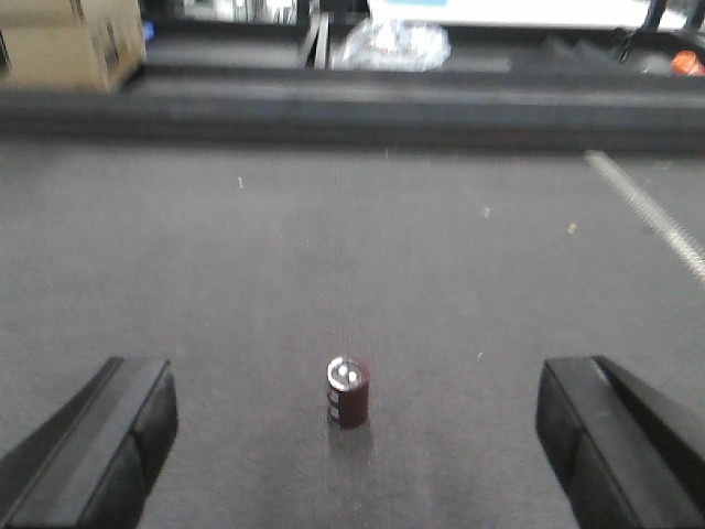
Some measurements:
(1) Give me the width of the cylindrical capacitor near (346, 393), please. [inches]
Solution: 1.2 in.
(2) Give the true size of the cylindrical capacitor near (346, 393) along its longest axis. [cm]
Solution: 5.2 cm.
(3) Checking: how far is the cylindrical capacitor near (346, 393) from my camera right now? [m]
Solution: 0.385 m.
